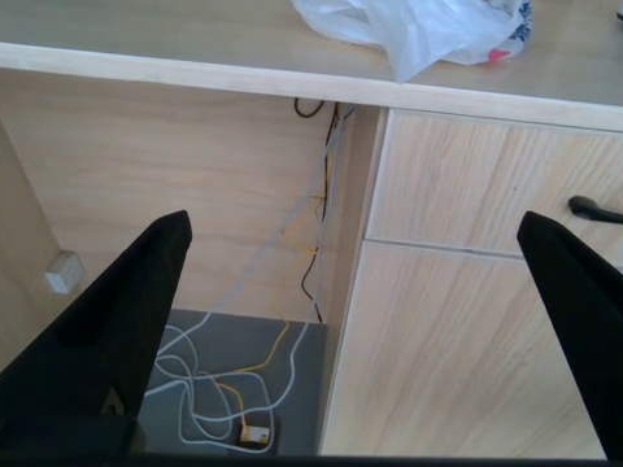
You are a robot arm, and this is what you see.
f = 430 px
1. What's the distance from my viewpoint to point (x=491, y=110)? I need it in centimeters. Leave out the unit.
29
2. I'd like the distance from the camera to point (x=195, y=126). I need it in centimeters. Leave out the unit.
85
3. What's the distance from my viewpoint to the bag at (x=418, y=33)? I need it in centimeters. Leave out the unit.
26
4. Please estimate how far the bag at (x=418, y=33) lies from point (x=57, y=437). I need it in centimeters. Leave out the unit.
27
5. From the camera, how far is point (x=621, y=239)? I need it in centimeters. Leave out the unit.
35
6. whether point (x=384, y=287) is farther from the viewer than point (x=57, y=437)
yep
